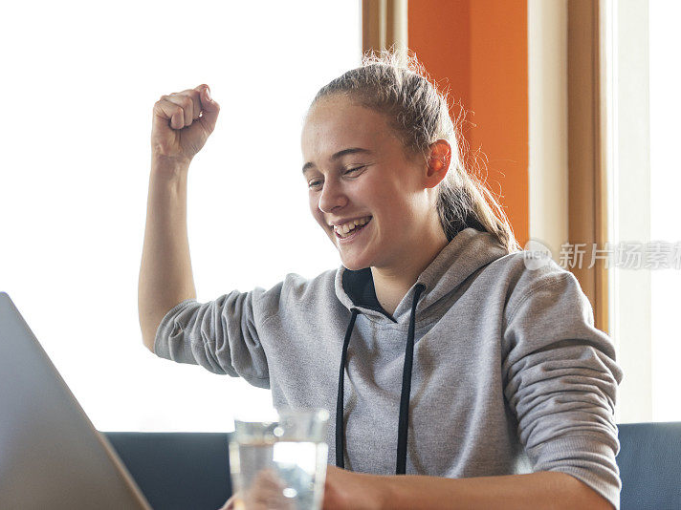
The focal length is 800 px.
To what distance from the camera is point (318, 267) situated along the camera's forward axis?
2.46 metres

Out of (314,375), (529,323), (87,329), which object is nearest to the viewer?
(529,323)

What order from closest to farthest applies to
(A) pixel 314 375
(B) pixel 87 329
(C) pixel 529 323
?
(C) pixel 529 323 → (A) pixel 314 375 → (B) pixel 87 329

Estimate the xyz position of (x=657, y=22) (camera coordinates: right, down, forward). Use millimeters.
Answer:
(1041, -764, 2605)

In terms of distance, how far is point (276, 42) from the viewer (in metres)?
2.53

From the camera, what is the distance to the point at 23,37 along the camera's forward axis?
2551mm

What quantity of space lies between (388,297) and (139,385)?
1.32 metres

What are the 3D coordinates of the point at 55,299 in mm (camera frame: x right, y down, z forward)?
(-879, 137, 2483)

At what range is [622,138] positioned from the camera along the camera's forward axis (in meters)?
2.55

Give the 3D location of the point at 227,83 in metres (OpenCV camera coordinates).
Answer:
(-0.35, -0.54, 2.51)

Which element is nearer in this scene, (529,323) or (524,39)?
(529,323)

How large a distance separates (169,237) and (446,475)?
68 cm

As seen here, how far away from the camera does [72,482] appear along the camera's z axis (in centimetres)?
60

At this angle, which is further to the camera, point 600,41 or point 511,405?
point 600,41

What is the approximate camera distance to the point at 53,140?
2.52 metres

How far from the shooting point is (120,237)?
247cm

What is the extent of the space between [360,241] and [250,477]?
76 cm

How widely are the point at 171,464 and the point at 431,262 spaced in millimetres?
526

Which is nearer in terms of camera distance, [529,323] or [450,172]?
[529,323]

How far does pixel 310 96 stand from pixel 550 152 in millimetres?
792

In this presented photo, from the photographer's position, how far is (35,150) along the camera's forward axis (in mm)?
2525

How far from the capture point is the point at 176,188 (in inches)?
59.9

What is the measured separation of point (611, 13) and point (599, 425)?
195 centimetres
